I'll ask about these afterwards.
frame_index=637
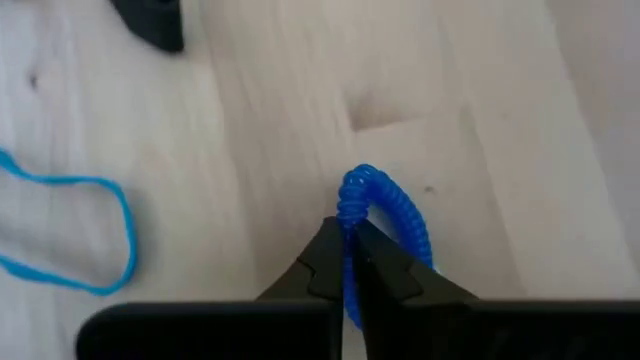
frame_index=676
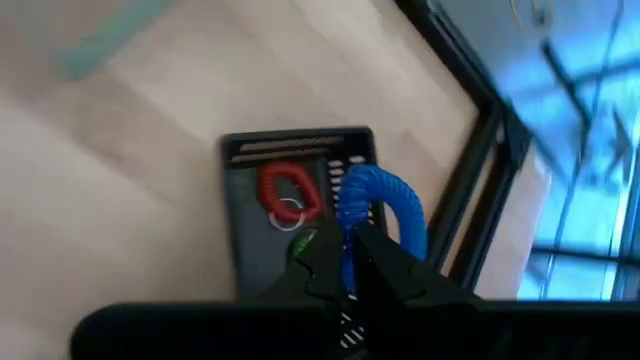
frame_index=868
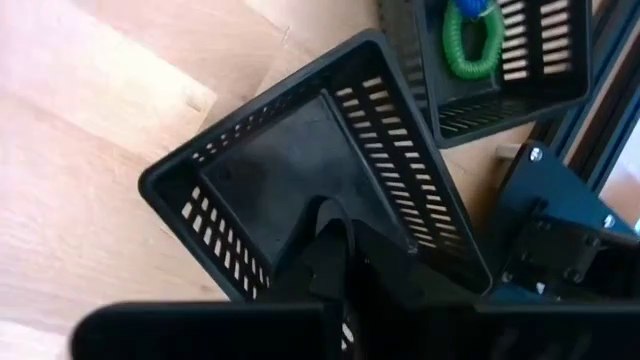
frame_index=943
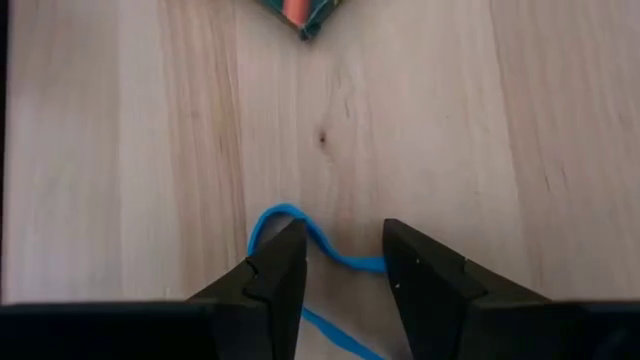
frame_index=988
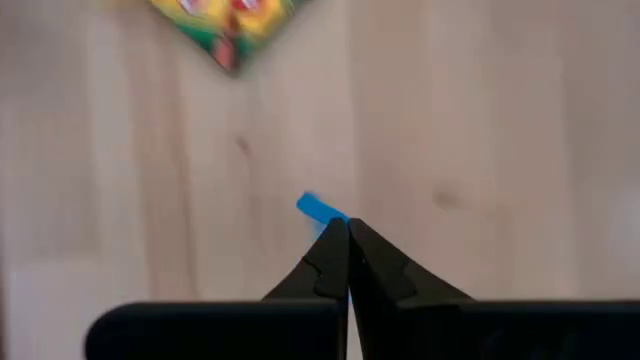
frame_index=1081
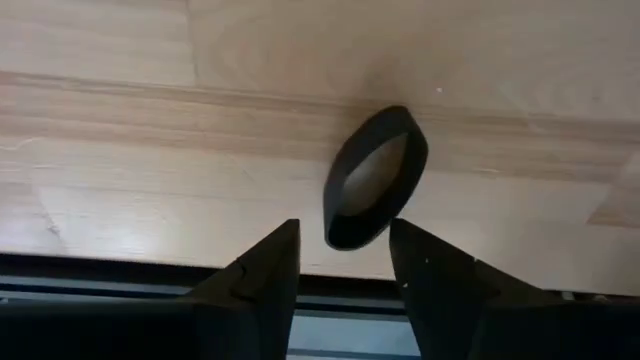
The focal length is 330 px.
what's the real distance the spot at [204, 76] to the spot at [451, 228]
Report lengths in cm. 11.6
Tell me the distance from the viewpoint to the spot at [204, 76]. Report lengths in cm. 10.5
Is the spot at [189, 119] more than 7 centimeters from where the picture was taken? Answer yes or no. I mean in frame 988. Yes.
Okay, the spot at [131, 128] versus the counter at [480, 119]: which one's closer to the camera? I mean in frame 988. spot at [131, 128]
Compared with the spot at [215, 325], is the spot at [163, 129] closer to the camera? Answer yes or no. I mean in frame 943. No.
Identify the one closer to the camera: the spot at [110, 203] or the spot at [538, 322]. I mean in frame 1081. spot at [538, 322]
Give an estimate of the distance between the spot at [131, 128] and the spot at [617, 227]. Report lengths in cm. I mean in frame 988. 30.9
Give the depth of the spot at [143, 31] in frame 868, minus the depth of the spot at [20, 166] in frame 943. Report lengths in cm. 3.1
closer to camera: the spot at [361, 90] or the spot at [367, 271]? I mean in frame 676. spot at [367, 271]
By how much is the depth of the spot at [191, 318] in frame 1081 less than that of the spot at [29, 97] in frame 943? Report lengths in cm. 8.9
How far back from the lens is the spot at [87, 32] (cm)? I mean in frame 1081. 9.8
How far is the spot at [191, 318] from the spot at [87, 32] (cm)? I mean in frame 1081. 10.5
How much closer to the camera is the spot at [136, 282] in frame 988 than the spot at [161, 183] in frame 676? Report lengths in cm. 4.3
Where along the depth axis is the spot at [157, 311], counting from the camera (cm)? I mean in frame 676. 3.4
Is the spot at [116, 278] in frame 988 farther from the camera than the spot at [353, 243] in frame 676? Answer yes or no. Yes.
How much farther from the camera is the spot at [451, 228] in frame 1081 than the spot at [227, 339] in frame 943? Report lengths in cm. 10.4
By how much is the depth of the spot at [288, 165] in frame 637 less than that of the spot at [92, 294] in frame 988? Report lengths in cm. 4.7
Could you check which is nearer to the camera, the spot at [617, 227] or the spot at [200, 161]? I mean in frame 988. spot at [200, 161]
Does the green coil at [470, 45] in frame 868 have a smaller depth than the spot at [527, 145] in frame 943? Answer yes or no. No.
